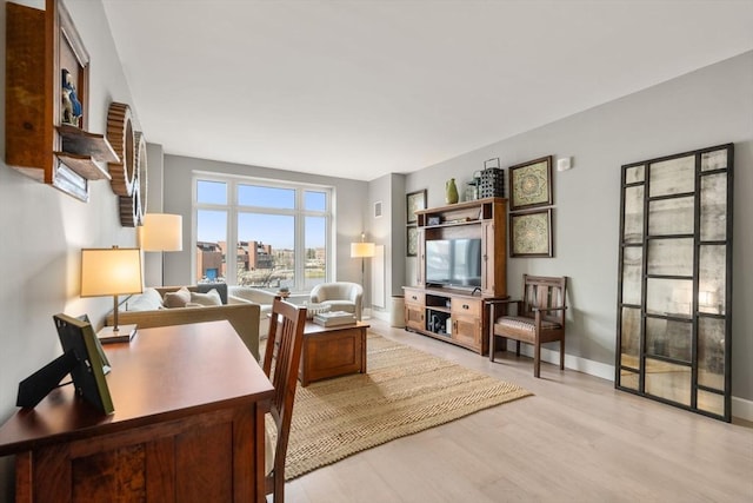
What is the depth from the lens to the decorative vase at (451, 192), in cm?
475.0
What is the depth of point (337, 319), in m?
3.260
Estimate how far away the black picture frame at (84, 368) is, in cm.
85.4
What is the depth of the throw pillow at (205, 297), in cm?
328.1
